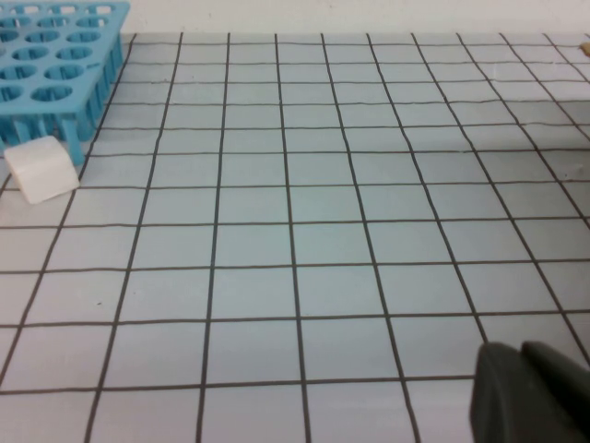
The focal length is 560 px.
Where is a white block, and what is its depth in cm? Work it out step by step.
Position in the image: (40, 163)
Opposite edges: (31, 140), (52, 195)
Size in pixels = sqrt((52 - 31)^2 + (195 - 140)^2) = 59 px
Real size: about 3.8 cm
Depth = focal length * real size / size in pixels = 560 * 3.8 / 59 = 36.1 cm
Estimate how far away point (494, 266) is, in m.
0.345
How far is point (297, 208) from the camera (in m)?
0.380
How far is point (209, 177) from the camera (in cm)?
40.1
